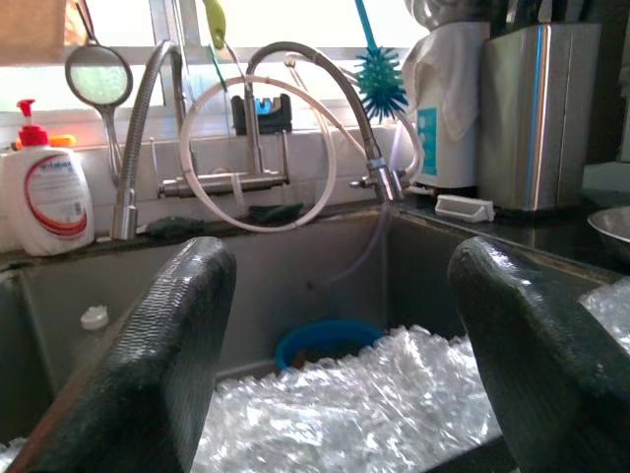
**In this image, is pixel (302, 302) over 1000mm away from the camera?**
No

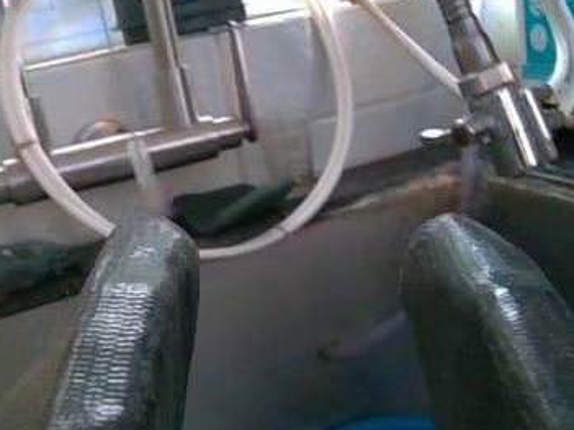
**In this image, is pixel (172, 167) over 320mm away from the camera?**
Yes

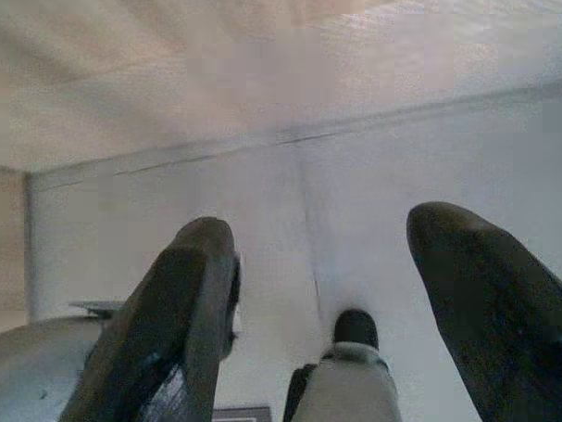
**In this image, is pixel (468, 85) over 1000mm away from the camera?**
No

